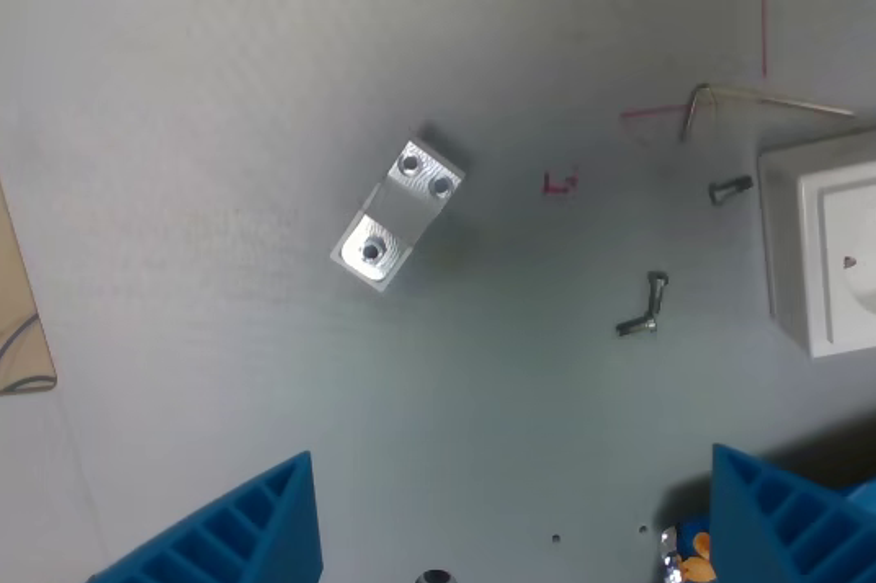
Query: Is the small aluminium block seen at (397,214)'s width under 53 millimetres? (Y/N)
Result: Y
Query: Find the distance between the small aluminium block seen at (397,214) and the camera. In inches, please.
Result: about 13.2 inches
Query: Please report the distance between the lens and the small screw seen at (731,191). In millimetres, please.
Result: about 360 millimetres
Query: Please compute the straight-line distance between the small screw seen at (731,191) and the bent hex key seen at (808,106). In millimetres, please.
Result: about 38 millimetres
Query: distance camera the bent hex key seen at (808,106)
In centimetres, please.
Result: about 34.8 centimetres
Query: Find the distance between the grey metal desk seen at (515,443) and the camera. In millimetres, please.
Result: about 401 millimetres
